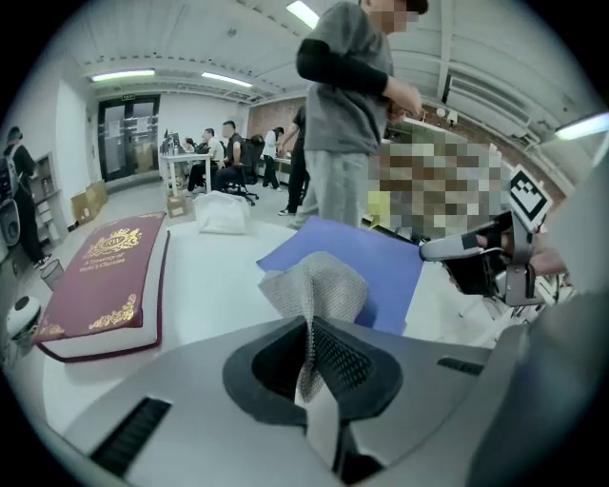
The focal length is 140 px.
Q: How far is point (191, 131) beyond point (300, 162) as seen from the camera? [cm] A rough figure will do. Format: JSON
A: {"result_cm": 117}
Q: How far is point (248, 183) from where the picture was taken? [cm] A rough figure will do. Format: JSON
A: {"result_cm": 200}
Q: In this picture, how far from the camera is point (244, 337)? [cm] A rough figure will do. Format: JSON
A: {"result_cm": 7}
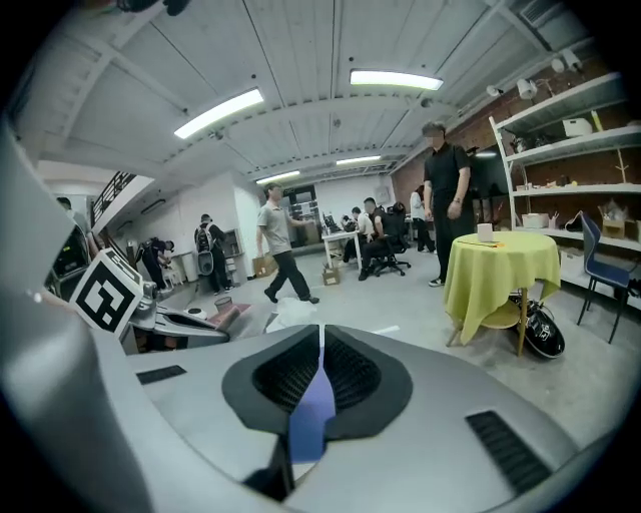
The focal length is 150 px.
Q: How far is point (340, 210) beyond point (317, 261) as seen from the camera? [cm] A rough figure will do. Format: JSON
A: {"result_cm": 96}
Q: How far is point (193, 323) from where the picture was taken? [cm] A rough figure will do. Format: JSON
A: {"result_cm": 18}
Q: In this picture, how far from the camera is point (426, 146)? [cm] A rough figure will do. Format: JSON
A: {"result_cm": 281}
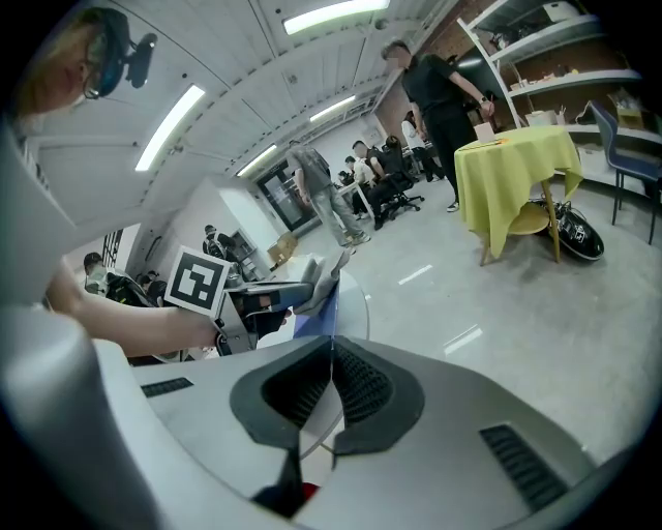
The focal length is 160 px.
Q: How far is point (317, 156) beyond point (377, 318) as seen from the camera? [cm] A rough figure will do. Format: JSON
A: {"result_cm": 65}
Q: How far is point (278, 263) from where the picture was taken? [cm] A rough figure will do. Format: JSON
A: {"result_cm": 362}
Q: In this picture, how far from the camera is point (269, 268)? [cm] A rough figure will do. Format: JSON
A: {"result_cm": 346}
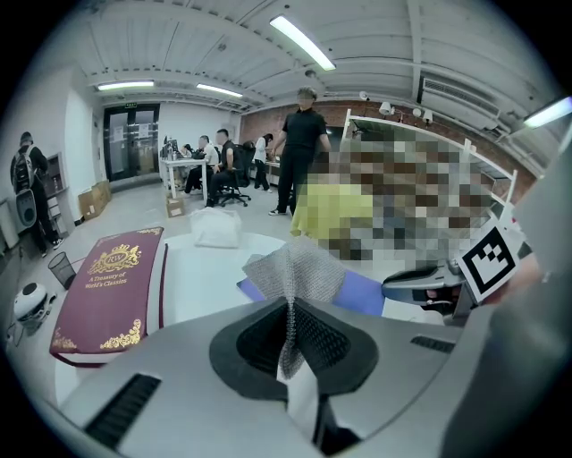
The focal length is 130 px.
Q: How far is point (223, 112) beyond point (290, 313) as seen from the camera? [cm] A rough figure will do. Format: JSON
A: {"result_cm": 345}
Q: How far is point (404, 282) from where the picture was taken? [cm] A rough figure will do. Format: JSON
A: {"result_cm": 16}
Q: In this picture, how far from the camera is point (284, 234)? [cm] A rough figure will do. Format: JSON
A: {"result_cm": 165}
